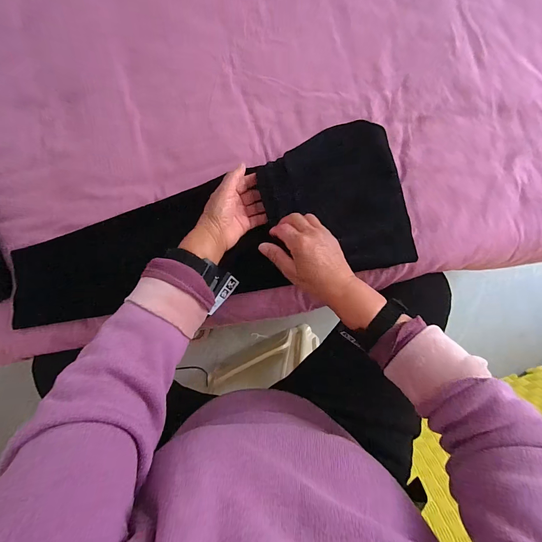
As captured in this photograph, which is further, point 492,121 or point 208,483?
point 492,121

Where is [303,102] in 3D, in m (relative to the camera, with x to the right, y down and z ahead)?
(0.054, -0.286, 0.479)

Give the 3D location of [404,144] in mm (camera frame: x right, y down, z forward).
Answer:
(209, -201, 454)

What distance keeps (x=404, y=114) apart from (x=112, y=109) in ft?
1.64

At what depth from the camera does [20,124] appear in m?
0.52

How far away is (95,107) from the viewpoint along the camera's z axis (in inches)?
20.33

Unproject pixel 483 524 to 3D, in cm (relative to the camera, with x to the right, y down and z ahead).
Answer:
(15.6, 18.5, 22.7)

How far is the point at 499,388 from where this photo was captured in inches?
10.87

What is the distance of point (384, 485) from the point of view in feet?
0.89

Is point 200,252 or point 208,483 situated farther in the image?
point 200,252

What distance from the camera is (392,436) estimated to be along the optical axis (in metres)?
0.45

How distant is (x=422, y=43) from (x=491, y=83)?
12.2 cm

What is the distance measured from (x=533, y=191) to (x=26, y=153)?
0.85 meters

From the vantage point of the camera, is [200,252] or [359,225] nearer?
[200,252]

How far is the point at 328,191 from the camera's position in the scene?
0.43 m

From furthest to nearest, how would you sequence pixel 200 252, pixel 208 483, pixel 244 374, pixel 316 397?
pixel 244 374 > pixel 316 397 > pixel 200 252 > pixel 208 483

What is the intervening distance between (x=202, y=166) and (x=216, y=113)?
94mm

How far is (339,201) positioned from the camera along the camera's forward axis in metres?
0.43

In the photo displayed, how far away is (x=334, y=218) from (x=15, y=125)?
611 mm

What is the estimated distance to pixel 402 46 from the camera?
0.45 metres

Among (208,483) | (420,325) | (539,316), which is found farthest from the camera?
(539,316)

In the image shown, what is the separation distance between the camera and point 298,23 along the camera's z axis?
47.8 centimetres

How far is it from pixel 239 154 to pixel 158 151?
144 millimetres
